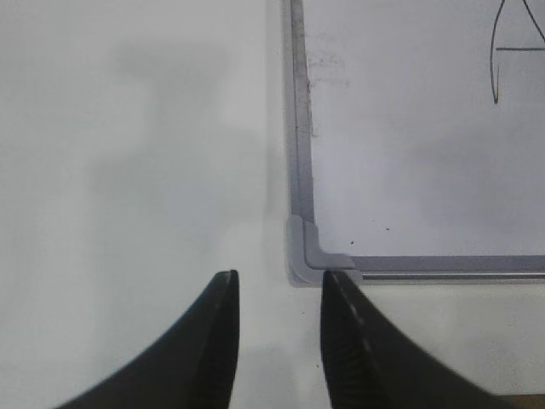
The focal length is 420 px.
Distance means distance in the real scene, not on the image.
The segment joining point [157, 333] and point [444, 199] has a length of 0.226 meters.
The segment joining point [530, 158] and point [202, 20] has a length of 0.300 meters.
The segment joining point [475, 285] and point [274, 287] has a length of 0.140 meters.
The scene depth at point [157, 333] is 0.274 meters.
Point [274, 287] lies at roughly 0.288 meters from the camera.
The camera sees point [530, 158] at a depth of 0.334 meters.
Judging by eye, point [448, 356] is 0.277 meters from the camera.
